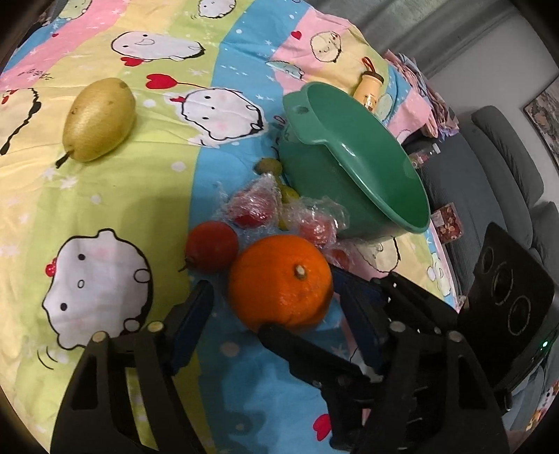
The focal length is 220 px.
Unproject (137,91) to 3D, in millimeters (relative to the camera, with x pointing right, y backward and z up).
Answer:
(-149, -151, 142)

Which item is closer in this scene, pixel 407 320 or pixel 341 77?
pixel 407 320

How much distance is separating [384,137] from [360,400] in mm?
327

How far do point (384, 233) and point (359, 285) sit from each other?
6.8 centimetres

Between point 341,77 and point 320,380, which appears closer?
point 320,380

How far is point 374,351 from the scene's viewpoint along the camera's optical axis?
68mm

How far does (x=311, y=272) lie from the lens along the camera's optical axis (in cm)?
11.3

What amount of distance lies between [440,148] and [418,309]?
84.3cm

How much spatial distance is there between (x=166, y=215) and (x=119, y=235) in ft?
0.12

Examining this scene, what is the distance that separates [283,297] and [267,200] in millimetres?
75

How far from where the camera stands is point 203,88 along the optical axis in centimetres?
20.8

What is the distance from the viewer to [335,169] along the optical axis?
154 mm

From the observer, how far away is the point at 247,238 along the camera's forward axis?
0.15 meters

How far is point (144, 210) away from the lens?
12.2 centimetres

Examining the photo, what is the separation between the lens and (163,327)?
0.228 feet

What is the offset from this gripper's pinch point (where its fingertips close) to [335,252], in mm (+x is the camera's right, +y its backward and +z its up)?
(45, -37, 15)

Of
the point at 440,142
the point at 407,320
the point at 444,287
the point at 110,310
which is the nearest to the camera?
the point at 110,310

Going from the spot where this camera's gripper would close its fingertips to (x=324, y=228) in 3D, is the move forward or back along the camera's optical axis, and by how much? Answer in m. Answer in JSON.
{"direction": "forward", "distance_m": 0.045}

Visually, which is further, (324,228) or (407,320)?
(324,228)

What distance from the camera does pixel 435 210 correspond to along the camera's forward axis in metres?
0.66

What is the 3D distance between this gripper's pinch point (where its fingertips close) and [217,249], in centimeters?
4.4

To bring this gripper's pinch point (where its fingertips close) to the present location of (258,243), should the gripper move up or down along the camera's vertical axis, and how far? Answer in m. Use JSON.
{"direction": "up", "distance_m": 0.026}

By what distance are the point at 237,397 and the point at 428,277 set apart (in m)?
0.37

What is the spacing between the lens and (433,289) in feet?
1.03

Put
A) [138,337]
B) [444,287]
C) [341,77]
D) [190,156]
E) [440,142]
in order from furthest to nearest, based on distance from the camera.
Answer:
1. [440,142]
2. [341,77]
3. [444,287]
4. [190,156]
5. [138,337]

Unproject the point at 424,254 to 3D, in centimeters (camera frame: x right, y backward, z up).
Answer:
(28.6, -35.4, -5.1)

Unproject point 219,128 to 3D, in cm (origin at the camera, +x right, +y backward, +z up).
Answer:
(-6.1, -19.2, 10.0)
